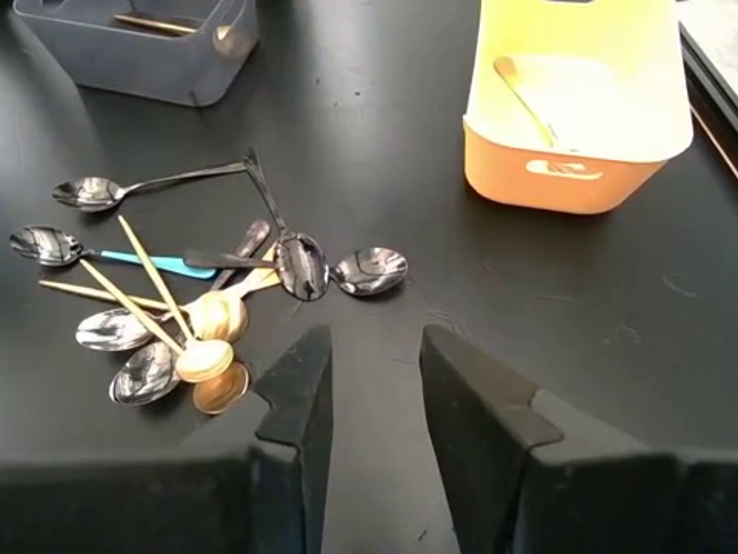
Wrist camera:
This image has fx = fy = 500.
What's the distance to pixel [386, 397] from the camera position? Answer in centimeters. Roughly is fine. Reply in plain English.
The z-distance from the camera to pixel [386, 397] is 35cm.
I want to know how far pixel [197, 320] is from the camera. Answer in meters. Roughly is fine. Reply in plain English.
From where the picture was taken, pixel [197, 320] is about 0.36m away.
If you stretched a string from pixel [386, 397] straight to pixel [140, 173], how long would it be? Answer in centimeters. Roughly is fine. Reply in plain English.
Measured point to point, pixel [386, 397] and pixel [140, 173] are 31cm apart.
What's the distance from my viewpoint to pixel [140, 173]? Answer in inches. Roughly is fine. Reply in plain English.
The depth of pixel [140, 173] is 18in.
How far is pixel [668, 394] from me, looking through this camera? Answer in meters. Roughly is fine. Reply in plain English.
From the viewpoint of this photo, pixel [668, 394] is 0.35m away.
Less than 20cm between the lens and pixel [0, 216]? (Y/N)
N
